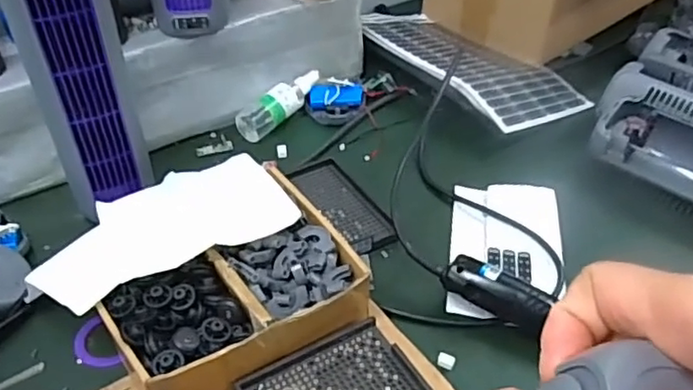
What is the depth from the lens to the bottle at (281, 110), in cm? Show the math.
Edge pixels: (240, 134), (319, 73)
Physical size across the line of sight ≈ 12.5 cm
Size in pixels = sqrt((319 - 240)^2 + (134 - 73)^2) = 100 px
Focal length ≈ 610 px
Depth = focal length * physical size / size in pixels = 610 * 12.5 / 100 = 76.2 cm
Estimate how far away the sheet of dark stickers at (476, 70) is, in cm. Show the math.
Edge pixels: (360, 17), (580, 112)
Physical size across the line of sight ≈ 32.4 cm
Size in pixels = sqrt((580 - 360)^2 + (112 - 17)^2) = 240 px
Depth = focal length * physical size / size in pixels = 610 * 32.4 / 240 = 82.3 cm
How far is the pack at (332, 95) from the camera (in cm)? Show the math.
Edge pixels: (307, 98), (364, 94)
Physical size across the line of sight ≈ 7.4 cm
Size in pixels = sqrt((364 - 307)^2 + (98 - 94)^2) = 57 px
Depth = focal length * physical size / size in pixels = 610 * 7.4 / 57 = 79.2 cm
